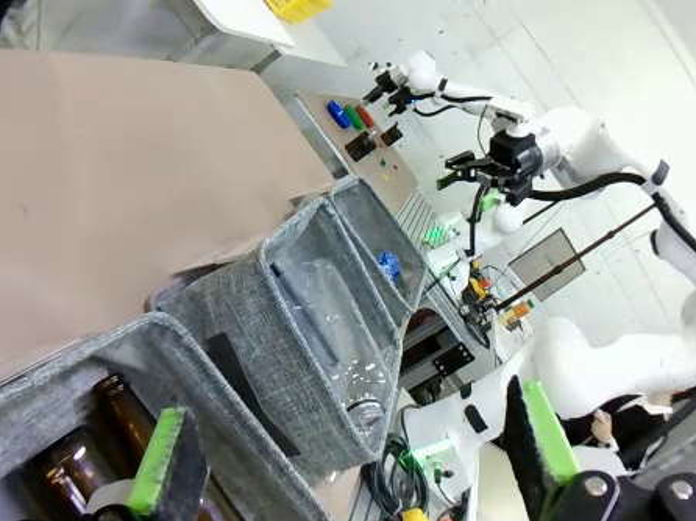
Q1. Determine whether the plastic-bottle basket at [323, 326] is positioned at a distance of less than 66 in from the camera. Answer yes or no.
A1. yes

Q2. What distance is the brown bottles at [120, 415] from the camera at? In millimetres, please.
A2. 351 mm

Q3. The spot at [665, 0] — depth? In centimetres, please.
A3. 269.0 cm

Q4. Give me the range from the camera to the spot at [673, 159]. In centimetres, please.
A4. 293.1 cm

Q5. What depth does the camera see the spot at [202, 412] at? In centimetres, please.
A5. 39.4 cm

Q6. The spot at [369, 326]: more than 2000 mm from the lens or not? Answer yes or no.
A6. no

